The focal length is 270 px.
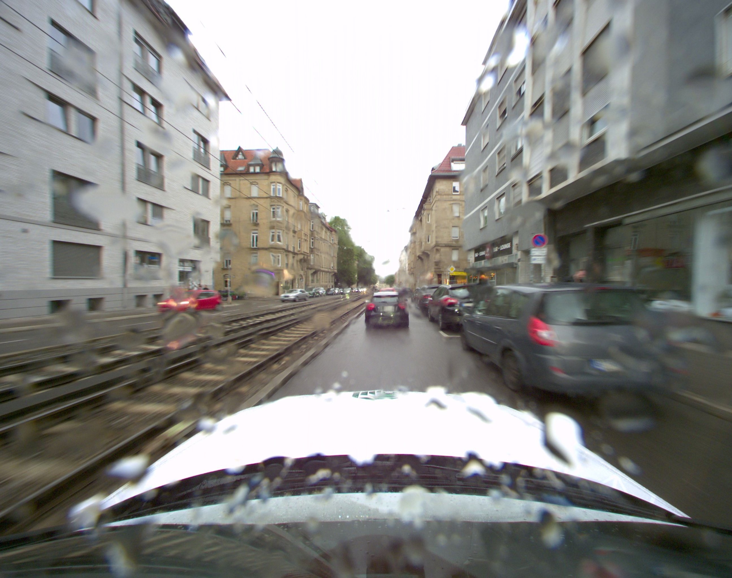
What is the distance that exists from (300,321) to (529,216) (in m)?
11.9

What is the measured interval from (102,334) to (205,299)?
7.67 m

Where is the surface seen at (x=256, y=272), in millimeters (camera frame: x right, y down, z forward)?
(-17243, -2223, 41098)

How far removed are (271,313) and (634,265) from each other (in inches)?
645

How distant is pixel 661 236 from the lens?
885 cm

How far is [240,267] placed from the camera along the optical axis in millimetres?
41185

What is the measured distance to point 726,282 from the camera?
634cm

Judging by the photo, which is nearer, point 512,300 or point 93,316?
point 512,300

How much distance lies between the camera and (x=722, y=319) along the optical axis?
17.9 feet

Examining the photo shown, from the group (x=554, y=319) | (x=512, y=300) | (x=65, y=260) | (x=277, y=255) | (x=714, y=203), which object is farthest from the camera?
(x=277, y=255)

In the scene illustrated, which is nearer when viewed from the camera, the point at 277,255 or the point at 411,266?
the point at 277,255

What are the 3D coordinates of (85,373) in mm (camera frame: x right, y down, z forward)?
(-5221, 1551, 5005)

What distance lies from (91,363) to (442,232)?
3811cm

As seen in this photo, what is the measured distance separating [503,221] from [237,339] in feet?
48.9

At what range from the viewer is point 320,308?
21.2 m

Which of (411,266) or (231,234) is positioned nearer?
(231,234)

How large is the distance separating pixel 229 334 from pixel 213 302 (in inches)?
365

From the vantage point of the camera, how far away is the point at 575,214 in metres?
10.1

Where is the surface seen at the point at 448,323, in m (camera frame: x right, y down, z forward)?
(2.81, 1.28, 9.88)

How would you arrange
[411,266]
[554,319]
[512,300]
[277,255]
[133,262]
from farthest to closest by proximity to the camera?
[411,266], [277,255], [133,262], [512,300], [554,319]

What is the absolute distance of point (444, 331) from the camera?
9.48 metres

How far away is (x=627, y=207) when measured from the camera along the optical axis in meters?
7.89

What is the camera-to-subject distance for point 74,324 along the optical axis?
467 inches
